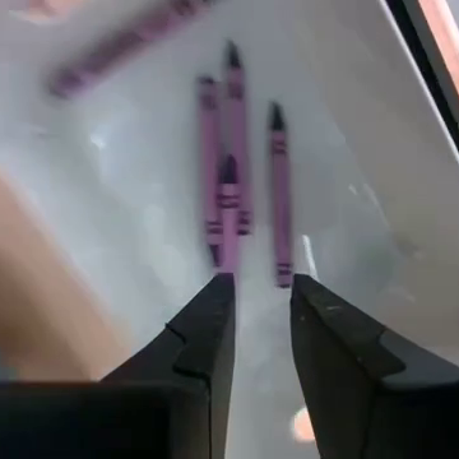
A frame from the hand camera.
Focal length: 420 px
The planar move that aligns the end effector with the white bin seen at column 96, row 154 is eight centimetres left and two centimetres up.
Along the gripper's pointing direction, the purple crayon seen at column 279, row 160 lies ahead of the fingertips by eleven centimetres.
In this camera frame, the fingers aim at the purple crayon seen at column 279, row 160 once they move up.
